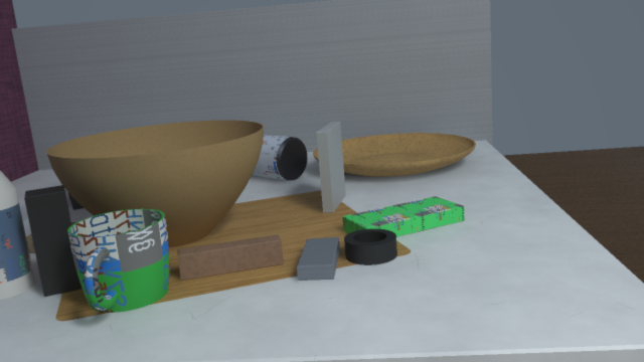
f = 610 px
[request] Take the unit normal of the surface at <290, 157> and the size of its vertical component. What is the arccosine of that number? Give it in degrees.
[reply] 90
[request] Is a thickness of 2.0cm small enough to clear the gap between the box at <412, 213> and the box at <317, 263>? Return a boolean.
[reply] True
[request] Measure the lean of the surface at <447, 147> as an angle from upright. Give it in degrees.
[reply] 63
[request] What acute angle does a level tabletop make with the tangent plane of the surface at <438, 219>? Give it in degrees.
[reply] 90
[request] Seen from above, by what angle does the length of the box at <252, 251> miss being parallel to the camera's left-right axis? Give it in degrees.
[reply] 13
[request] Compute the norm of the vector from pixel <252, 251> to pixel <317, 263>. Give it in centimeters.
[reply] 7.0
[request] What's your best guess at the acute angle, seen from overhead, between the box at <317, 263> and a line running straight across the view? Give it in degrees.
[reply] 84
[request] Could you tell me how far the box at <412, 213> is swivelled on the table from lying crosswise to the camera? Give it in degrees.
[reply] 25
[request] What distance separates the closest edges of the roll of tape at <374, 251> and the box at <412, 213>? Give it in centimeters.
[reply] 0.7
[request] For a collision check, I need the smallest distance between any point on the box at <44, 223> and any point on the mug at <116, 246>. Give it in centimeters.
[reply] 1.7
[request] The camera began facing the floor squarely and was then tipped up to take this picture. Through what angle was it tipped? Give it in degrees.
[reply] 77
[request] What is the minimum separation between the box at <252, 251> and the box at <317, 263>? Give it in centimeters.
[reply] 1.9
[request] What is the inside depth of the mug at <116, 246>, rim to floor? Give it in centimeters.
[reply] 5.9
